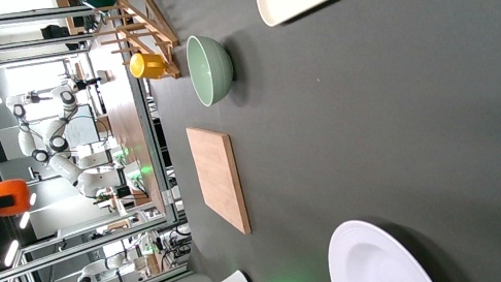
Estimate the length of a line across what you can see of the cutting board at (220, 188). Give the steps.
Physical size ≈ 24.5 cm
Opposite edges: (207, 130), (228, 221)
Apparent size = sqrt((228 - 207)^2 + (221 - 130)^2) = 93 px
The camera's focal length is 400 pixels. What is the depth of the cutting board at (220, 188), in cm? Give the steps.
Distance = focal length * physical size / apparent size = 400 * 24.5 / 93 = 105.4 cm
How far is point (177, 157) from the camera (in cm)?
148.8
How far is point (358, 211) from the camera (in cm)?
52.0
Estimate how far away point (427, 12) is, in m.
0.34
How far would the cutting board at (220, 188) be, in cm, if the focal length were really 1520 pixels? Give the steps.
Distance = focal length * physical size / apparent size = 1520 * 24.5 / 93 = 400.4 cm
